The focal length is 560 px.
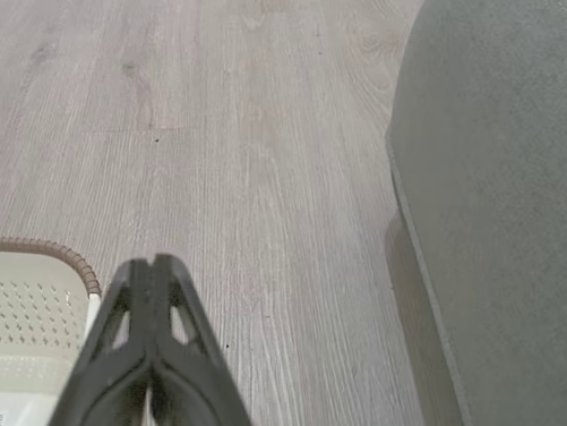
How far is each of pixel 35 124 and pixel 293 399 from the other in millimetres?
544

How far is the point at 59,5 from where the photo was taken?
104.0 cm

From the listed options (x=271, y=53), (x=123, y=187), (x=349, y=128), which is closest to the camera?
(x=123, y=187)

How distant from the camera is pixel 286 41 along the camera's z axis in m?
0.959

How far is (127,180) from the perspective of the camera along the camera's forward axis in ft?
2.387

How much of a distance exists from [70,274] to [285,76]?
535 millimetres

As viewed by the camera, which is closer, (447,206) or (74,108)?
(447,206)

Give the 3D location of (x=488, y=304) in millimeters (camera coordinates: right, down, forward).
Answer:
(121, 55, 387)

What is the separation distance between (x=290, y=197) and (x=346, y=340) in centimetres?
19.9

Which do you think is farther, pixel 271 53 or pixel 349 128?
pixel 271 53

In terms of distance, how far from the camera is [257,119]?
819 mm

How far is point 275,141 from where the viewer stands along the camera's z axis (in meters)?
0.789

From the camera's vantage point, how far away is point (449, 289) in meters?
0.444

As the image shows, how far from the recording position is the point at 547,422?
323 millimetres

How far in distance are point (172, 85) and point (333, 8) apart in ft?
1.136

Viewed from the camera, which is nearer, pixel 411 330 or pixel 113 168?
pixel 411 330

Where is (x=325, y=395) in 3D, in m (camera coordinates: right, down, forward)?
(0.035, 0.169, 0.554)

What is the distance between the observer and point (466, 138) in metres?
0.415

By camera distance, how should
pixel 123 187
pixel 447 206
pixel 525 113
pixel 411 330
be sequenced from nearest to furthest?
pixel 525 113
pixel 447 206
pixel 411 330
pixel 123 187

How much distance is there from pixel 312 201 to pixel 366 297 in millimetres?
143

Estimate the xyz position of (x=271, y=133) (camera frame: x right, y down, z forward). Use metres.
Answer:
(-0.018, -0.110, 0.799)

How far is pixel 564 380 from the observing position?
31.1 centimetres

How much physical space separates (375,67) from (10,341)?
2.161ft
